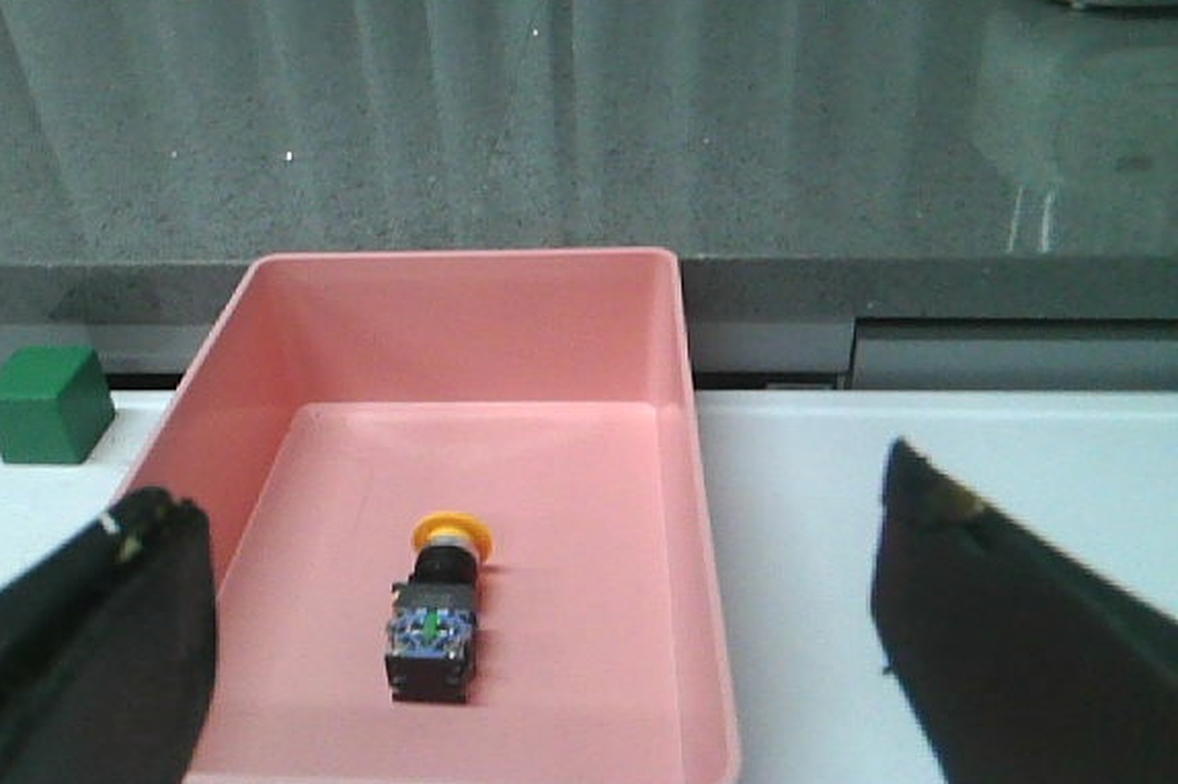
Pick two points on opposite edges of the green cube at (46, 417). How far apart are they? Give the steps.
Real size ~ 6.7 cm
Edges: (44, 347), (48, 462)
Size in the image = sqrt((48 - 44)**2 + (462 - 347)**2) = 115 px
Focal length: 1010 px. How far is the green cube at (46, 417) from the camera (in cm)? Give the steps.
Depth = focal length * real size / size in the image = 1010 * 6.7 / 115 = 58.8 cm
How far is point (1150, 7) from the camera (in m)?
0.88
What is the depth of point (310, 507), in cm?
54.0
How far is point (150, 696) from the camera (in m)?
0.10
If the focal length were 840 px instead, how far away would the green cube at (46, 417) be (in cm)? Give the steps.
Depth = focal length * real size / size in the image = 840 * 6.7 / 115 = 48.9 cm
